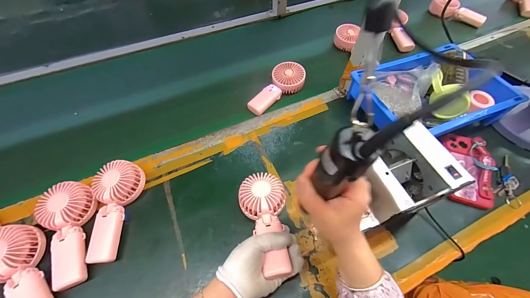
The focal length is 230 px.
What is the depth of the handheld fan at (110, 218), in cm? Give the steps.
Edges: (127, 160), (87, 263)
Physical size: about 20.8 cm
Size in pixels = sqrt((127 - 87)^2 + (263 - 160)^2) = 110 px
Depth = focal length * physical size / size in pixels = 230 * 20.8 / 110 = 43.5 cm
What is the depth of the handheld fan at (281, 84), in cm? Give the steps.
Edges: (298, 63), (257, 115)
Physical size: about 17.7 cm
Size in pixels = sqrt((298 - 257)^2 + (115 - 63)^2) = 66 px
Depth = focal length * physical size / size in pixels = 230 * 17.7 / 66 = 61.7 cm
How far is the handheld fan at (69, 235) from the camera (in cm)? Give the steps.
Edges: (58, 182), (83, 282)
Physical size: about 18.2 cm
Size in pixels = sqrt((83 - 58)^2 + (282 - 182)^2) = 103 px
Depth = focal length * physical size / size in pixels = 230 * 18.2 / 103 = 40.6 cm
